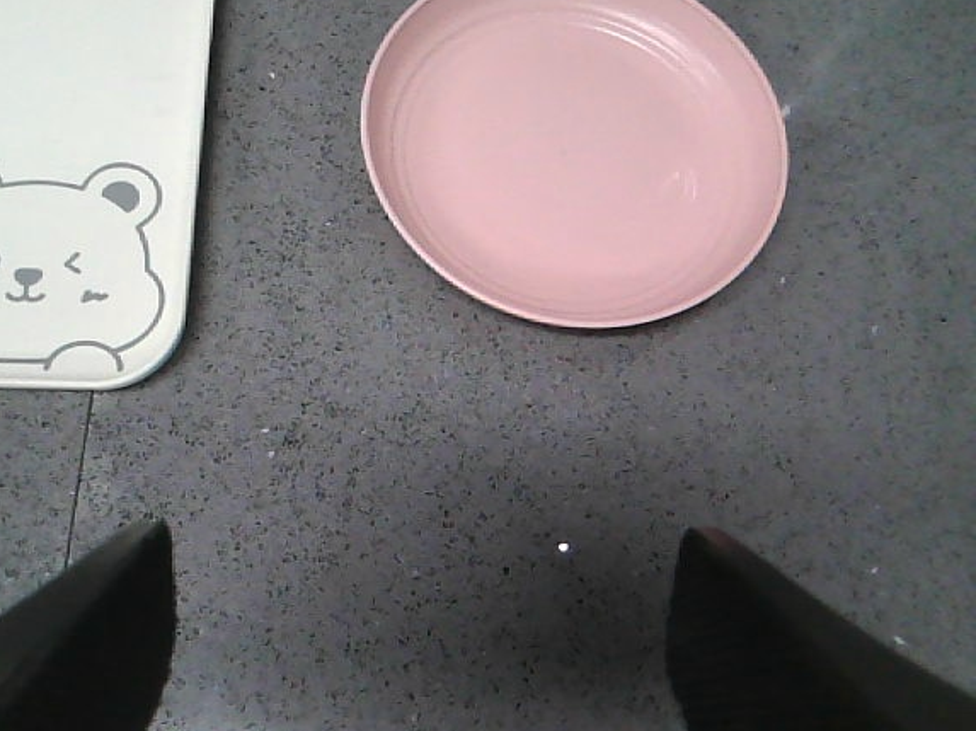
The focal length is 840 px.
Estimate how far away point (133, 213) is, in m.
0.388
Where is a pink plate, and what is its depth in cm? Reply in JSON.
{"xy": [576, 152], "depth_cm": 41.6}
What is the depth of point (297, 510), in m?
0.355
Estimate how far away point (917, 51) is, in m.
0.462
